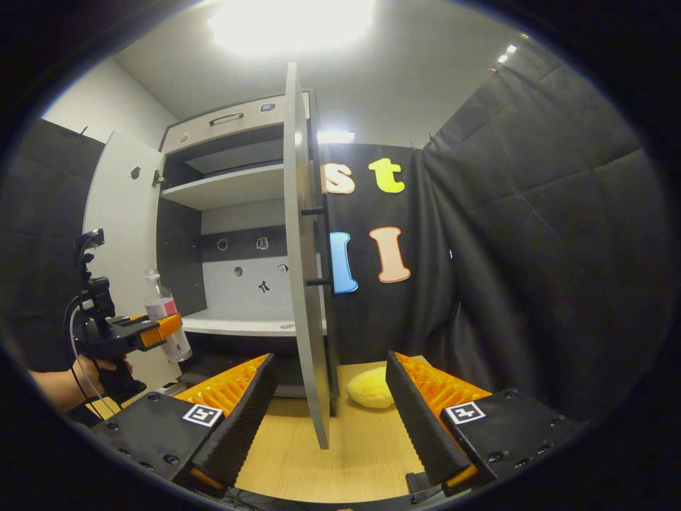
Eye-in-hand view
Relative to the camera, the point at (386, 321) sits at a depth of 101.8 cm.
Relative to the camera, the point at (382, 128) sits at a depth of 164.1 cm.
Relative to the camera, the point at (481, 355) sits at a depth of 77.3 cm.
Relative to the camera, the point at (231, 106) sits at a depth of 50.4 cm.
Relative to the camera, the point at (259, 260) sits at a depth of 74.5 cm.
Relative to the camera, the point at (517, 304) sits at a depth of 63.0 cm.
